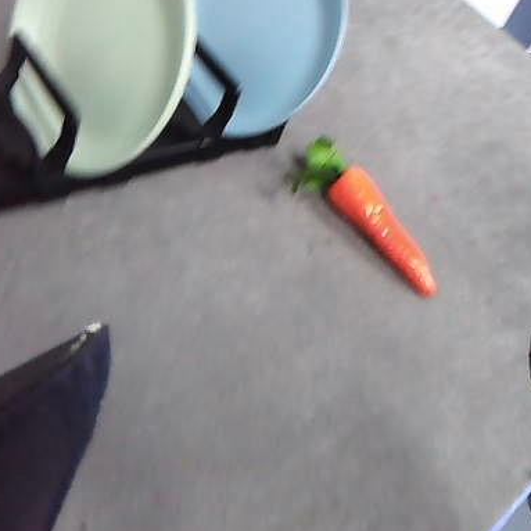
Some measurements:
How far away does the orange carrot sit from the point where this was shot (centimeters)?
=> 58
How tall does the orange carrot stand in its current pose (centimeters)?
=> 4
